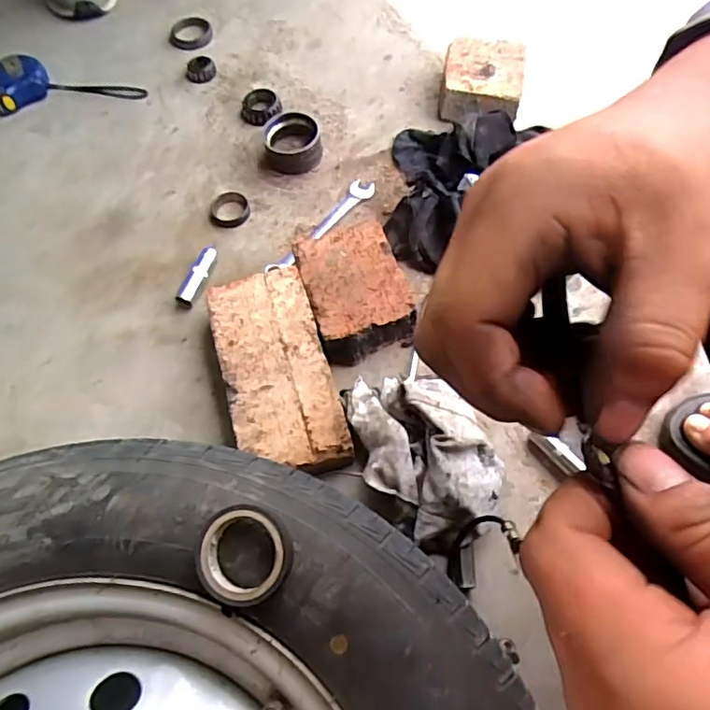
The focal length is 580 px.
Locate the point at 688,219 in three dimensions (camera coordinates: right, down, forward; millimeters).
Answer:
(92, -38, 159)

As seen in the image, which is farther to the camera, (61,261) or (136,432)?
(61,261)

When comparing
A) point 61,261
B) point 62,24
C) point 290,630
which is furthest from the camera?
point 62,24

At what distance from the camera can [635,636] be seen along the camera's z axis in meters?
0.13

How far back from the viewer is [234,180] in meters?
0.76

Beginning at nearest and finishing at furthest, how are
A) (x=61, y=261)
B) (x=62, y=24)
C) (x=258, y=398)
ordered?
1. (x=258, y=398)
2. (x=61, y=261)
3. (x=62, y=24)

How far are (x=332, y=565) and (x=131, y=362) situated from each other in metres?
0.40

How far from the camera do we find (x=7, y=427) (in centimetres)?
62.9

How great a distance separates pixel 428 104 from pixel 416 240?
0.864 ft

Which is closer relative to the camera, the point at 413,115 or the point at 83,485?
the point at 83,485

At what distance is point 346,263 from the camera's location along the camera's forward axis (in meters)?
0.65

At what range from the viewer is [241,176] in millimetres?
763

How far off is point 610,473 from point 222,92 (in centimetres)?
84.4

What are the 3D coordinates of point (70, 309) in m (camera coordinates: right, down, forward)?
(-0.339, -0.054, 0.685)

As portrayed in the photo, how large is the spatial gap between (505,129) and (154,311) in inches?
18.92

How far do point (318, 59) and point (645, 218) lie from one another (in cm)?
81.4

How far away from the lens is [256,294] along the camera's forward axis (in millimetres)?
631

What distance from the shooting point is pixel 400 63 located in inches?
34.12

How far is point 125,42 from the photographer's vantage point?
0.91 meters

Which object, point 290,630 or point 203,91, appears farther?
point 203,91

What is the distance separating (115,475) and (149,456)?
2.6 cm

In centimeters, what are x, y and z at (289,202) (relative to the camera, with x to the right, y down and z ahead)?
(-8.5, -19.7, 74.2)

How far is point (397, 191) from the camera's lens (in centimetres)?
75.3
